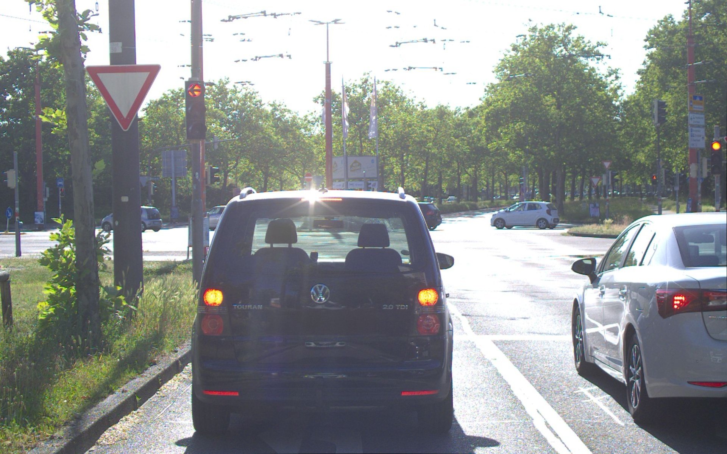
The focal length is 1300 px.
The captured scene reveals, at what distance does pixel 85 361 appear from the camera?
11.3 metres

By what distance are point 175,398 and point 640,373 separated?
3.65 meters

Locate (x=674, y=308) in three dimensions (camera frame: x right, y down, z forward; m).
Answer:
(2.04, 0.56, 8.45)

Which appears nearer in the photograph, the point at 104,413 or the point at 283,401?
the point at 283,401

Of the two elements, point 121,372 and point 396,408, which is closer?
point 396,408

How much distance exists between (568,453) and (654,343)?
1.06 metres

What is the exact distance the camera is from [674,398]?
845 centimetres

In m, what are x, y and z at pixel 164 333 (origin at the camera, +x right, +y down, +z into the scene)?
(-1.99, 1.12, 13.15)

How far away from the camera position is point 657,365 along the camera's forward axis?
858 cm

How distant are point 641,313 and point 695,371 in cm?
97

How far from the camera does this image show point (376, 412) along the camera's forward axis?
324 inches

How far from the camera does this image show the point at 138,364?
1126 centimetres

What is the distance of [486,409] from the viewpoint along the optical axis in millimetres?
9814

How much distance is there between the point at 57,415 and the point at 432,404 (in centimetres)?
243

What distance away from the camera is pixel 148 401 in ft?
31.7

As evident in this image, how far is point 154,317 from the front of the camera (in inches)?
545

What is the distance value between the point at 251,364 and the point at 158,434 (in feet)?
3.76

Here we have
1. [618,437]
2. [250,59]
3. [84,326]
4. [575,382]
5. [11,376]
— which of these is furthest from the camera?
[250,59]

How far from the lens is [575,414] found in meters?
9.51

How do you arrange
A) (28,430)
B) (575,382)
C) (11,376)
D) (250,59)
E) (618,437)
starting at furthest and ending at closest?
(250,59)
(575,382)
(11,376)
(618,437)
(28,430)

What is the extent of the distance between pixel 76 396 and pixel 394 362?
8.24 feet

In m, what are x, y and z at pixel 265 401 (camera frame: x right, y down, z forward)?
(-0.59, 1.09, 7.97)

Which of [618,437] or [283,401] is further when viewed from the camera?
[618,437]
